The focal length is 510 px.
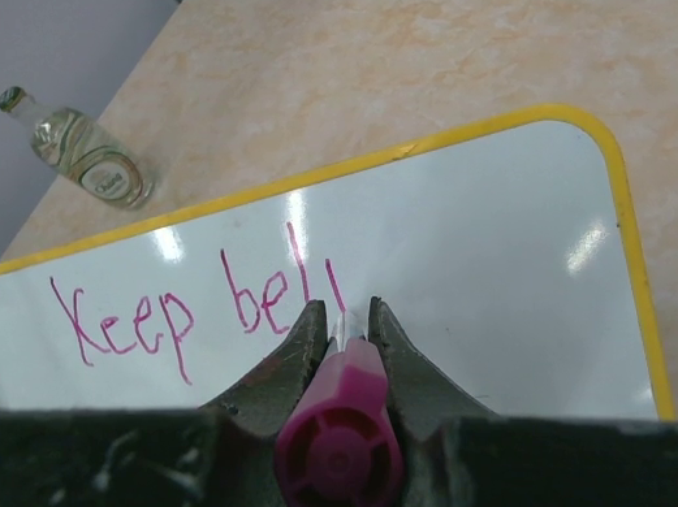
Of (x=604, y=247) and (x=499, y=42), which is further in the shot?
(x=499, y=42)

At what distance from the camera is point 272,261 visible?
0.22m

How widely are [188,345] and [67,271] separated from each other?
74 mm

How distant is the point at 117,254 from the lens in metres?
0.25

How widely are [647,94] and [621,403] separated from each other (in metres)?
0.31

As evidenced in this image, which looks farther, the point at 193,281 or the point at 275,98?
the point at 275,98

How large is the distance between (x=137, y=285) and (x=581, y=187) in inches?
7.83

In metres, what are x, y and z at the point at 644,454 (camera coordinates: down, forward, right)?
(0.015, 0.037, 0.023)

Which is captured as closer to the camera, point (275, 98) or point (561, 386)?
point (561, 386)

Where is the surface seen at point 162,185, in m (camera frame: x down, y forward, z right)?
(-0.080, 0.605, -0.206)

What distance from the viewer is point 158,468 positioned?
3.8 centimetres

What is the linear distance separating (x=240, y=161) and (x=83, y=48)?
0.39 m

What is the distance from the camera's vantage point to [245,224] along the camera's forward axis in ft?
0.72

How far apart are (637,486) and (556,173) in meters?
0.15

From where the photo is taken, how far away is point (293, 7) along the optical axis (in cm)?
66.1

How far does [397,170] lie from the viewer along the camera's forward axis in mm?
190

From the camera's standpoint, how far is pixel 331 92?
54.8 cm

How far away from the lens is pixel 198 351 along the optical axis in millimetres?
247

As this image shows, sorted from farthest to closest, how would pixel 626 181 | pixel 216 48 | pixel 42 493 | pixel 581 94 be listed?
pixel 216 48 > pixel 581 94 > pixel 626 181 > pixel 42 493

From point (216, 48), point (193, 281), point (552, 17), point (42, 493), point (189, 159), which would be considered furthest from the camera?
point (216, 48)

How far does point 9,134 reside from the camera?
70.8cm

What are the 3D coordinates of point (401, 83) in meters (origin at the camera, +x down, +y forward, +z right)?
(-0.172, 0.508, 0.063)

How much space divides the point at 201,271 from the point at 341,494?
0.591ft
